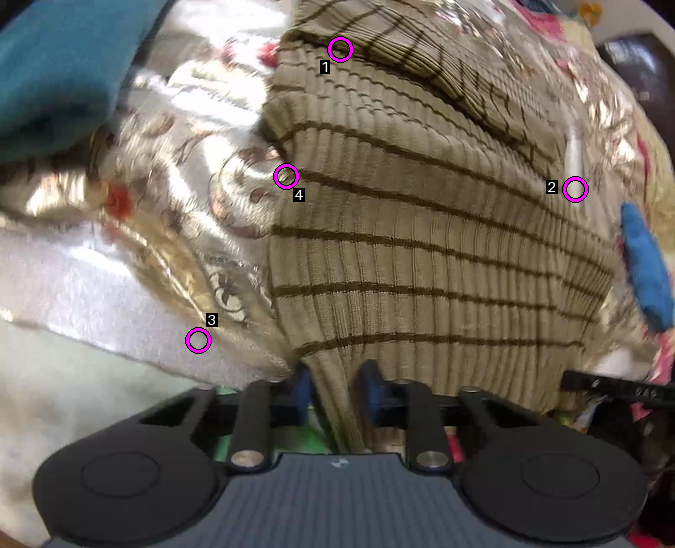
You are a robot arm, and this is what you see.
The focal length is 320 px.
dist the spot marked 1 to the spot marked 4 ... 13.3cm
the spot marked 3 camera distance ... 13.1cm
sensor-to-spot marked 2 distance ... 34.5cm
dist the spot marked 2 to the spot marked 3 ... 49.1cm
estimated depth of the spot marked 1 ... 19.3cm
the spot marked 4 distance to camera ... 16.2cm
